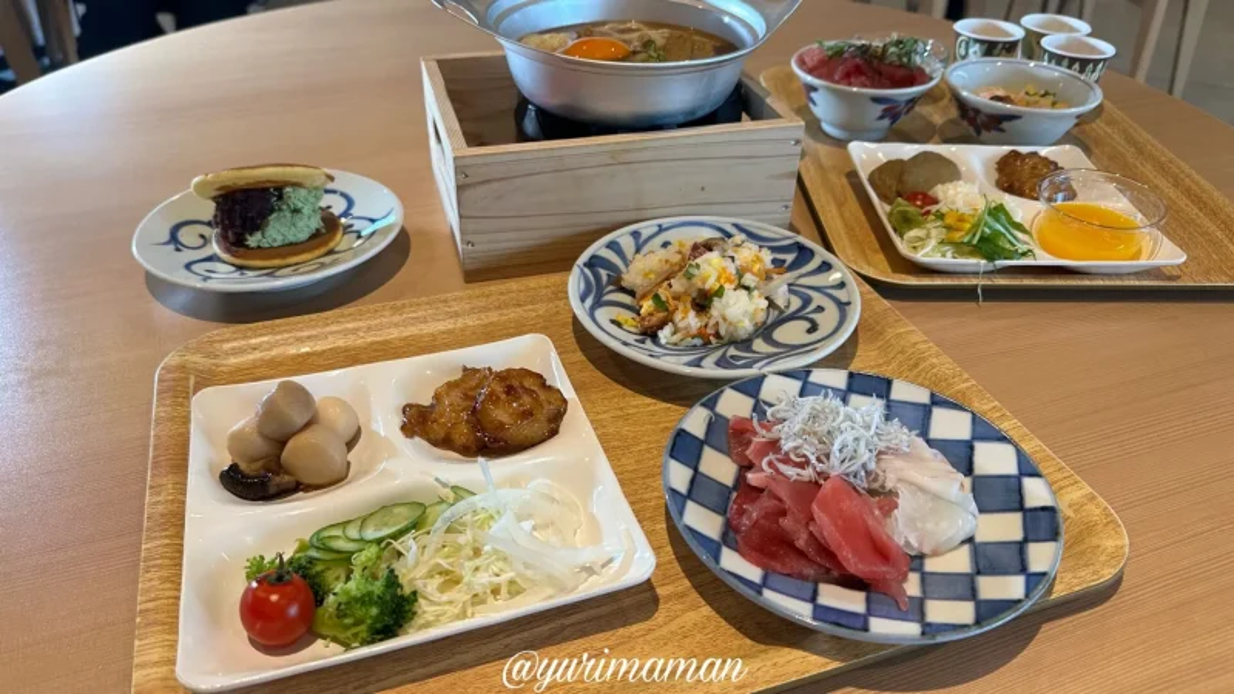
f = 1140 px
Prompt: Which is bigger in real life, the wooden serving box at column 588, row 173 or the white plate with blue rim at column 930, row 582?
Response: the wooden serving box

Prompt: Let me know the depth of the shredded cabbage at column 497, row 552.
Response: 545 mm

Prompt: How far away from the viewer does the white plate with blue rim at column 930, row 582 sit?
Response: 535 mm

